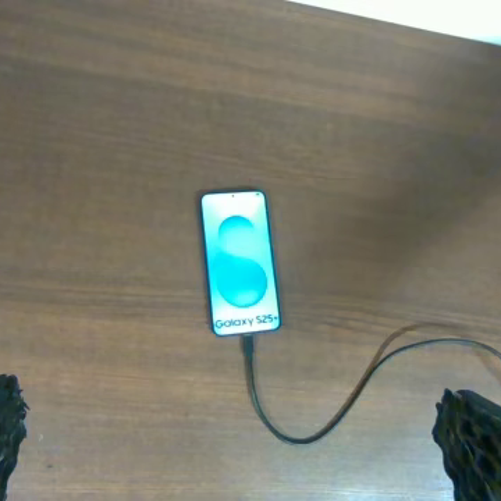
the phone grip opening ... 7.5 cm
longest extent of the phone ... 15.8 cm
